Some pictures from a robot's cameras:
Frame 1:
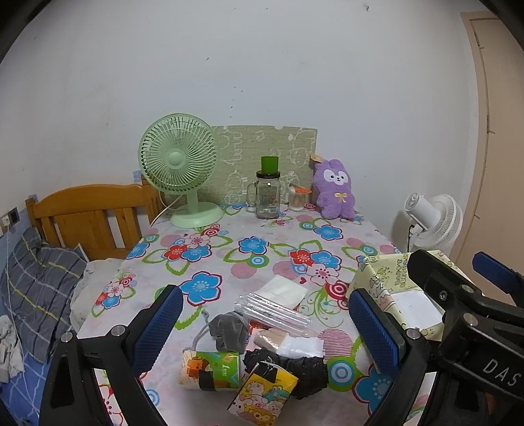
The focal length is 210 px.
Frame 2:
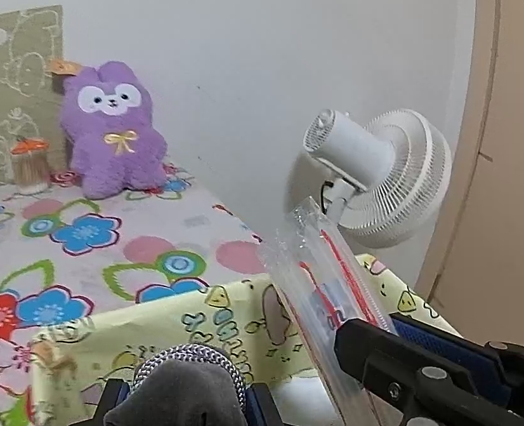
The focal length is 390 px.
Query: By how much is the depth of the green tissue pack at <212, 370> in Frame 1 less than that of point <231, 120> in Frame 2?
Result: 53.9 cm
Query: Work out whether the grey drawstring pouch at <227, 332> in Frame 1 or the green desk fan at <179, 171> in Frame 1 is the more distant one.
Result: The green desk fan
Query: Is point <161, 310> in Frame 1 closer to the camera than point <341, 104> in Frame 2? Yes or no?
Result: Yes
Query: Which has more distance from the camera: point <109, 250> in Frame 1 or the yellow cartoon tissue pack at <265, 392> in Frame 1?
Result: Point <109, 250> in Frame 1
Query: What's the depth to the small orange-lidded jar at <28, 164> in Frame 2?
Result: 47.9 cm
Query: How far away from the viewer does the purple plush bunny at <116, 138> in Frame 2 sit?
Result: 49.1 cm
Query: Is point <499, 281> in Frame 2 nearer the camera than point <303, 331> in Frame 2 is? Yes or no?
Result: No
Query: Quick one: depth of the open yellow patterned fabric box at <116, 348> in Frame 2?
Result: 16.2 cm
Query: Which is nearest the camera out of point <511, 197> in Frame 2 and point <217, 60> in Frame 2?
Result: Point <217, 60> in Frame 2
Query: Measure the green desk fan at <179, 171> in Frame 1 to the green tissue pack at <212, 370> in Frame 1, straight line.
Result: 43.6 cm
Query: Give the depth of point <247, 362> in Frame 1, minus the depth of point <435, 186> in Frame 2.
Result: -42.5 cm
